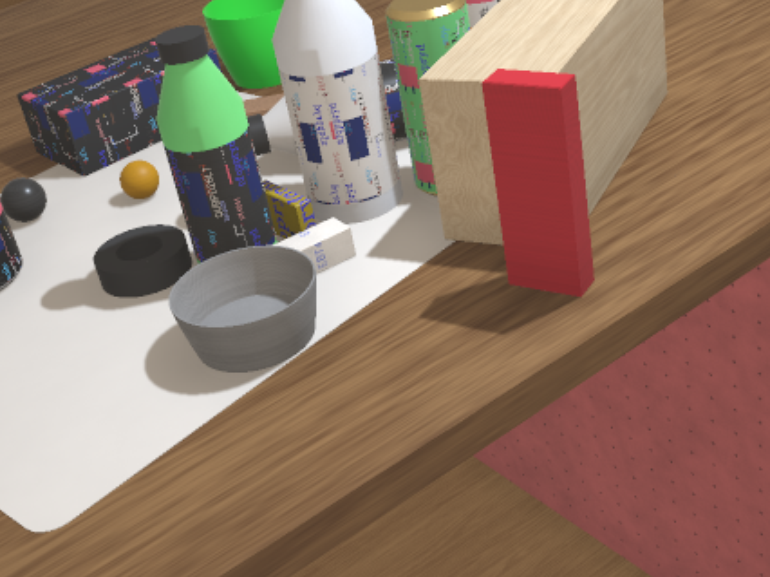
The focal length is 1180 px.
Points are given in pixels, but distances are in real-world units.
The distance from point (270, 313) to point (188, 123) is 12 cm.
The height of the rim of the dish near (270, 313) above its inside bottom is 3 cm.
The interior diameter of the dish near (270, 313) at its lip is 8 cm.
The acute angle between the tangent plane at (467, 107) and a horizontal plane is 90 deg.
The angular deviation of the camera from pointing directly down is 59 deg.
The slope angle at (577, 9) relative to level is 0 deg.
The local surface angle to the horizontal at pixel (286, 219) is 90 deg.
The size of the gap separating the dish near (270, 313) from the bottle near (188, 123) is 2 cm.
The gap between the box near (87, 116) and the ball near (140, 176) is 6 cm.
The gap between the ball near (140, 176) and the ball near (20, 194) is 6 cm.
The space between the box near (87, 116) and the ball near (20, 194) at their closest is 5 cm.
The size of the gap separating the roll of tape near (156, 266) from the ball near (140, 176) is 7 cm.
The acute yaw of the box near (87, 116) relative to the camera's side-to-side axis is 41 deg.
